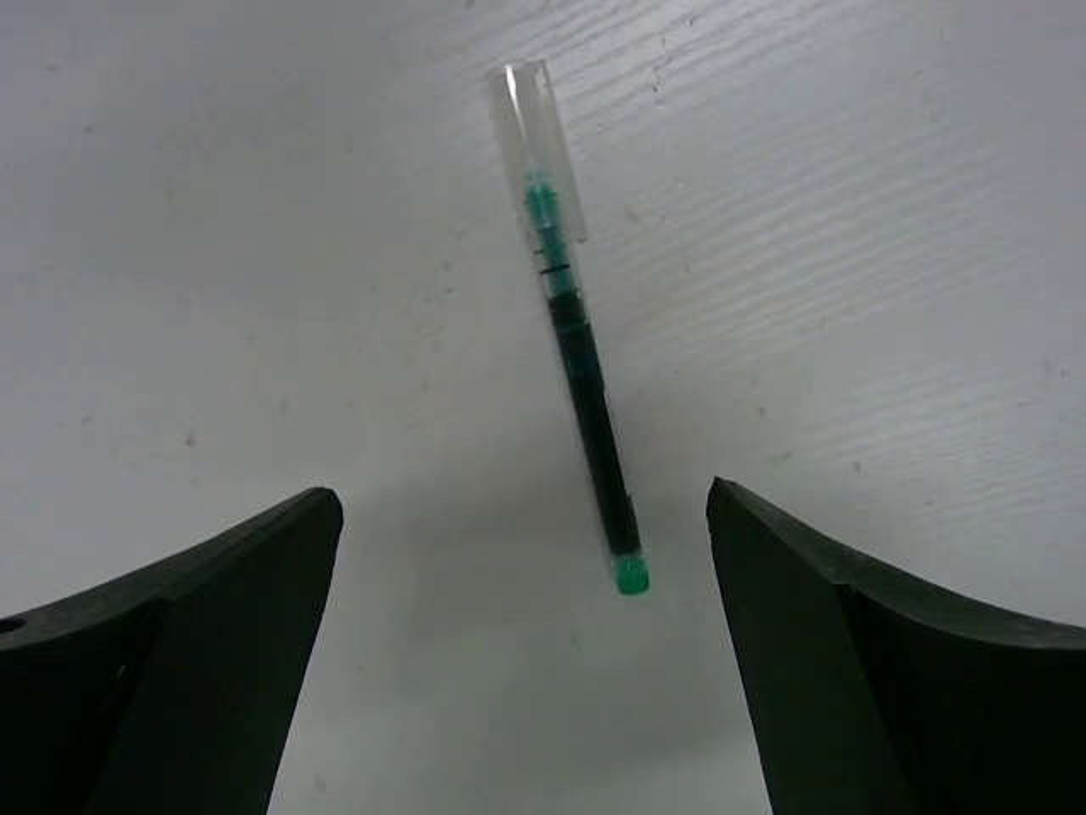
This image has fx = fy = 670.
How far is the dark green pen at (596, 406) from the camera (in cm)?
18.3
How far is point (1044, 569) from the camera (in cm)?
18.4
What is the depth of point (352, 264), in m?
0.186
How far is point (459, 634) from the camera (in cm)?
20.9
